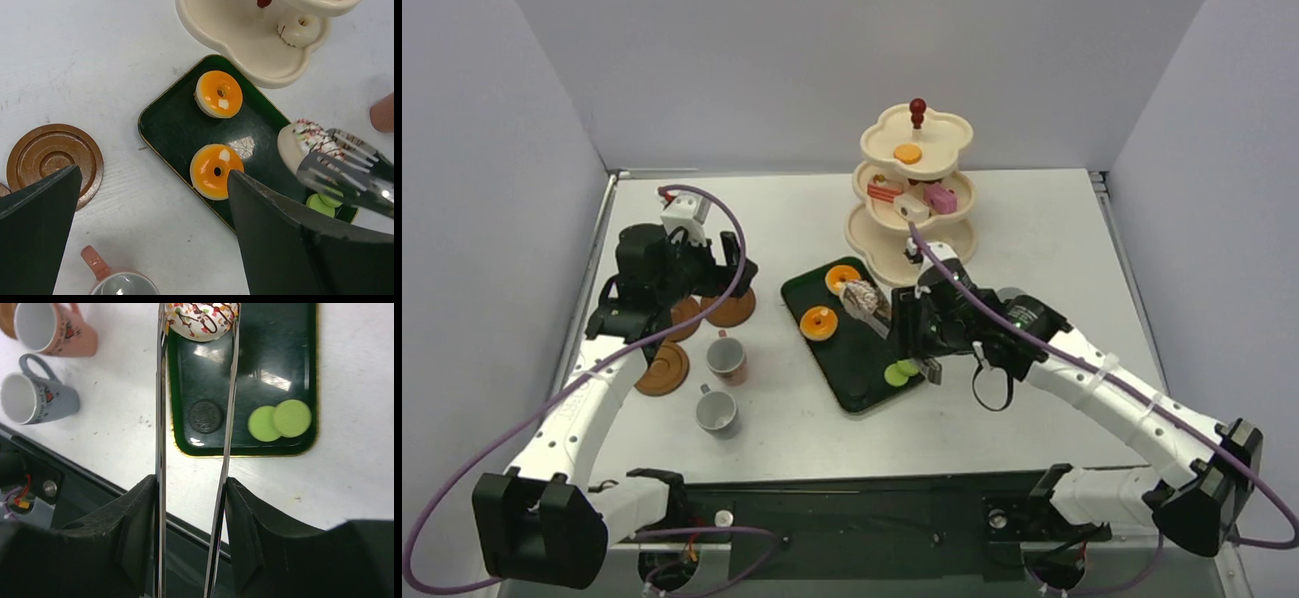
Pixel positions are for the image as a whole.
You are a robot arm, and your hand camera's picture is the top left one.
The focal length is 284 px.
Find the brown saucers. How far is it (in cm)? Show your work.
Position in the image: (55, 160)
Edge pixels: (11, 149), (102, 176)
Size in pixels = sqrt((102 - 11)**2 + (176 - 149)**2) = 95 px
Actual size ~ 11.0 cm
Distance from the camera = focal length * actual size / size in pixels = 284 * 11.0 / 95 = 32.9 cm
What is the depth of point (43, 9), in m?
0.388
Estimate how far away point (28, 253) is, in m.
0.094
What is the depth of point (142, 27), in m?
0.418
